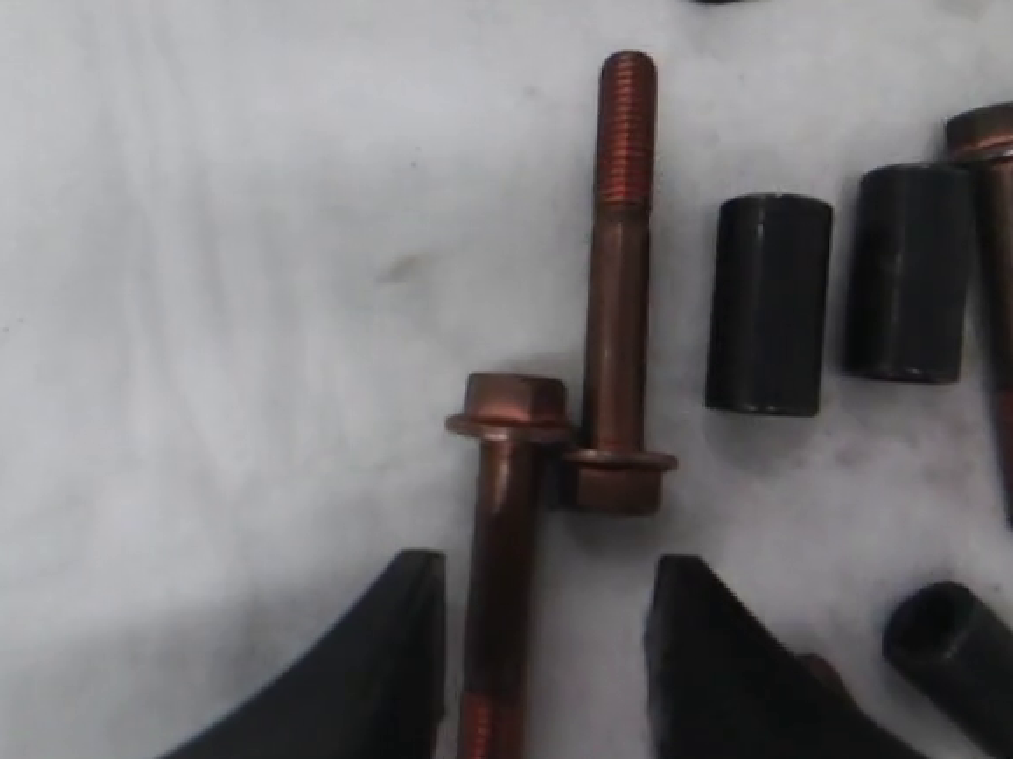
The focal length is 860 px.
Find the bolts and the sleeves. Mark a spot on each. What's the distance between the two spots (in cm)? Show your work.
Bolts: at (618, 280), depth ≈ 13.7 cm
Sleeves: at (770, 306), depth ≈ 13.6 cm
Difference across the image ≈ 2.4 cm
Depth difference = 13.7 − 13.6 = 0.1 cm
Total distance = √(difference across the image² + depth difference²) = √(2.4² + 0.1²) = 2.4 cm
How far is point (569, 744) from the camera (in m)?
0.141
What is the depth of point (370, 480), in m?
0.139
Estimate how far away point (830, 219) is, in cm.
14.1
